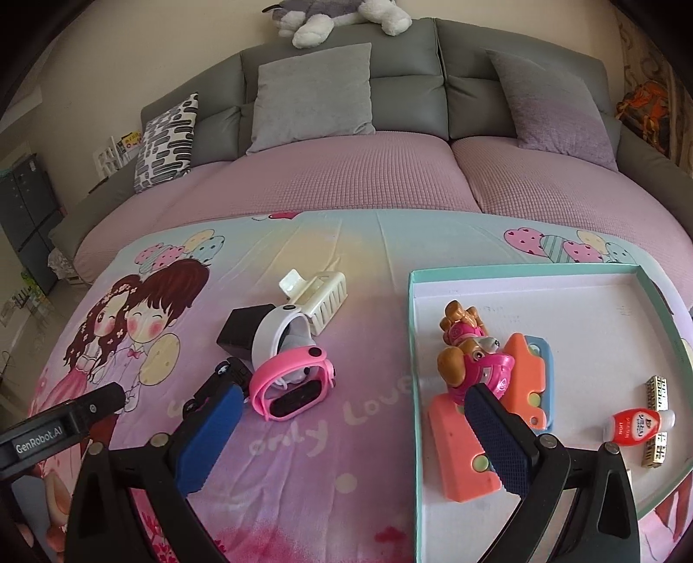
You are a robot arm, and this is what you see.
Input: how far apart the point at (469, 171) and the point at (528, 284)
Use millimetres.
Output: around 424 mm
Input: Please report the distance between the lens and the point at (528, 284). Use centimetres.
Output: around 20.5 cm
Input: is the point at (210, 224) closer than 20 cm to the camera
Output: no
